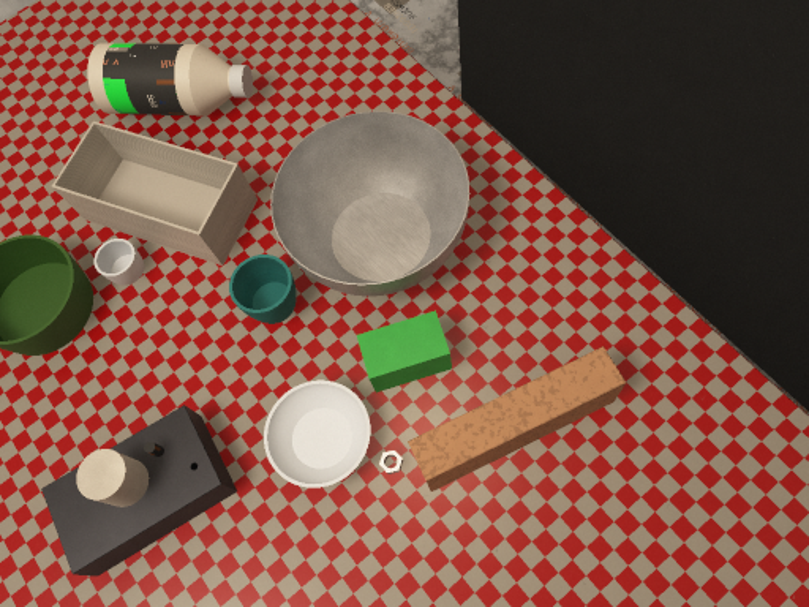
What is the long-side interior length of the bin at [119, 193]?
~14.7 cm

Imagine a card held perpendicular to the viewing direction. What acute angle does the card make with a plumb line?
~67 deg

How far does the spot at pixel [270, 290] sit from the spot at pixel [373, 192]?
~13.1 cm

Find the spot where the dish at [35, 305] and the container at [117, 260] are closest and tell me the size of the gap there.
~1.3 cm

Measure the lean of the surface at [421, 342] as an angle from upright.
~90 deg

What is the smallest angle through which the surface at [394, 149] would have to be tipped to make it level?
~63 deg

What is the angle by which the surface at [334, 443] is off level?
~0 deg

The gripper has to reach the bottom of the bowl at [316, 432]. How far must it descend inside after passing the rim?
~2.0 cm

